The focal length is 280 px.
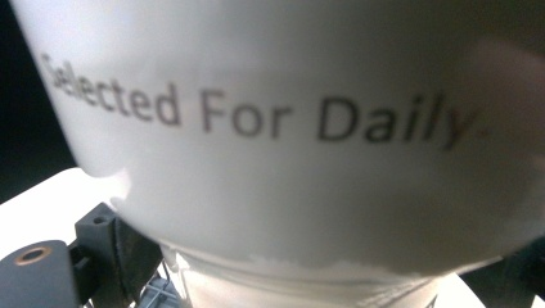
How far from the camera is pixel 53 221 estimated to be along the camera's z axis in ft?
1.24

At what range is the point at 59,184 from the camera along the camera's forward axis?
0.45m

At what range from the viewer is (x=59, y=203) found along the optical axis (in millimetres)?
410
